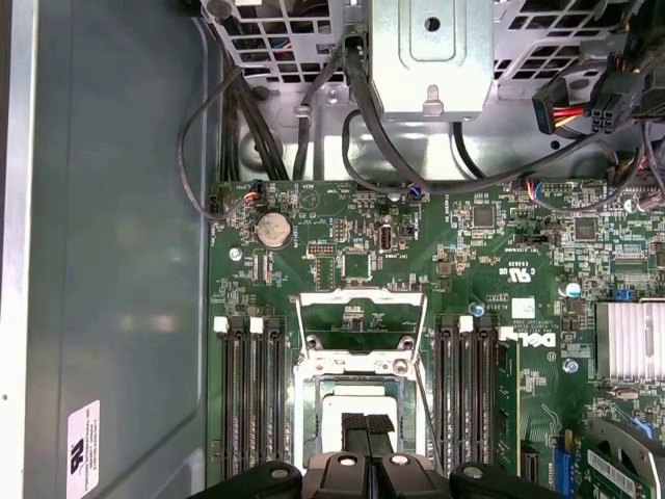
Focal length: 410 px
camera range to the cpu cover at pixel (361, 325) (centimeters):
24.1
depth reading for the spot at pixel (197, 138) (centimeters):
23.2
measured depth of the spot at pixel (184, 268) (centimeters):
21.9
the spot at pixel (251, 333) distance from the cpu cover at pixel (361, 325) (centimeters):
6.3
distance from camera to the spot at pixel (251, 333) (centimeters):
23.1
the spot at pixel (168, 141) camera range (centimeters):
19.9
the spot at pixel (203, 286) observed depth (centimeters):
24.2
